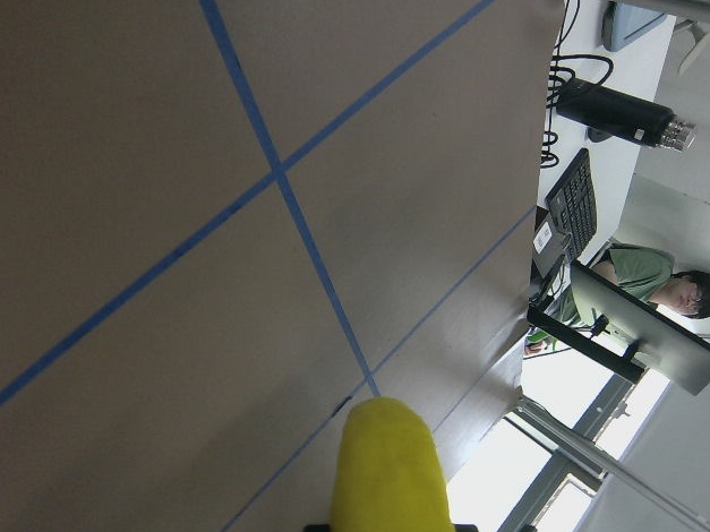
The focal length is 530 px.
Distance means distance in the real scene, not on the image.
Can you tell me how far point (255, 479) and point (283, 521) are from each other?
0.166 metres

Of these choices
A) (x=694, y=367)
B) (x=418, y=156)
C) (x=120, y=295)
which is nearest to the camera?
(x=120, y=295)

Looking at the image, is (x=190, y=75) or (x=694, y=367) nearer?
(x=190, y=75)

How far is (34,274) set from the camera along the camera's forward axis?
328mm

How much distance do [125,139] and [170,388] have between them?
236 mm

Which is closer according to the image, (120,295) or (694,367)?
(120,295)

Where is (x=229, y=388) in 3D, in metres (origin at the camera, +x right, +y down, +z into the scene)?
(-0.126, 0.124, 0.528)

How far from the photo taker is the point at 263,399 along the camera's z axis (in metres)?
0.579

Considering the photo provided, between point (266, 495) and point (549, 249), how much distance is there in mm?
783

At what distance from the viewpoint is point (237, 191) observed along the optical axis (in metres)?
0.411

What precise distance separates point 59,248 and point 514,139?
0.558 meters

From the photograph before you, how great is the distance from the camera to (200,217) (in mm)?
398

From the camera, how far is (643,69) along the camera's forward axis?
117.2 centimetres

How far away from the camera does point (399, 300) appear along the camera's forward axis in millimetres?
691

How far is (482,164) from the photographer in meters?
0.667

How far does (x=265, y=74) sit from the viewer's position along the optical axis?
0.376 m

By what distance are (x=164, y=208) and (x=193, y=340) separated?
135 mm

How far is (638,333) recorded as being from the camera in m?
1.125

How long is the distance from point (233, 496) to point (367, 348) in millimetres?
244

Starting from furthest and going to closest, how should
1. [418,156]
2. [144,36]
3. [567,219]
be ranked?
[567,219]
[418,156]
[144,36]

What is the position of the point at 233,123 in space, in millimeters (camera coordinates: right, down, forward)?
(-87, -102, 377)

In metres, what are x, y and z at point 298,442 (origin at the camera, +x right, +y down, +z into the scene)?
(-0.074, 0.231, 0.687)
